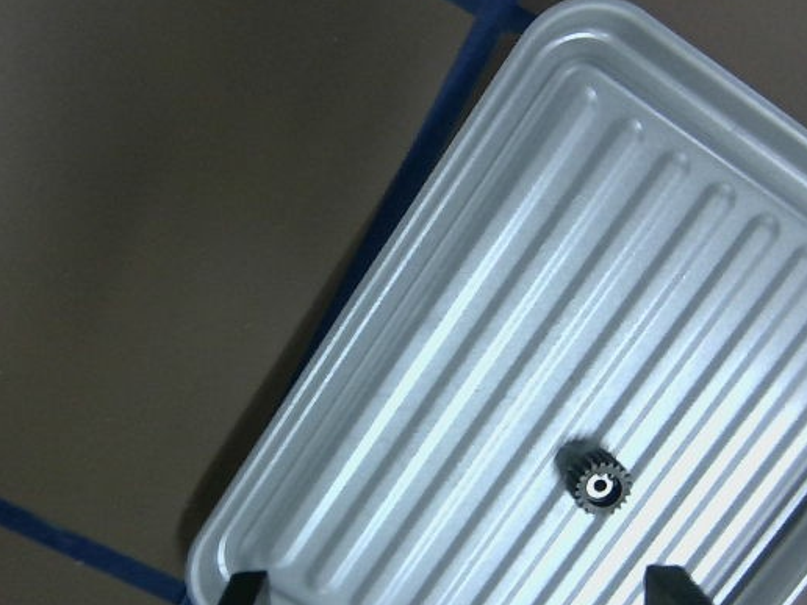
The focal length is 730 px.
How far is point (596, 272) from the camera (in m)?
0.257
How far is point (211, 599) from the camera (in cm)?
27.0
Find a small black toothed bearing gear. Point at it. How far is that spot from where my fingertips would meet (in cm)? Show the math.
Where the fingertips would meet: at (453, 594), depth ≈ 16.0 cm
Small black toothed bearing gear: at (596, 480), depth ≈ 26.3 cm
Forward = object depth − fingertip depth = 26.3 − 16.0 = 10.3 cm
Right of the fingertips ≈ 5.9 cm
Down from the fingertips ≈ -0.4 cm
Distance = √(forward² + right² + down²) = √(10.3² + 5.9² + (-0.4)²) = 11.9 cm
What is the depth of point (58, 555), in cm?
27.3
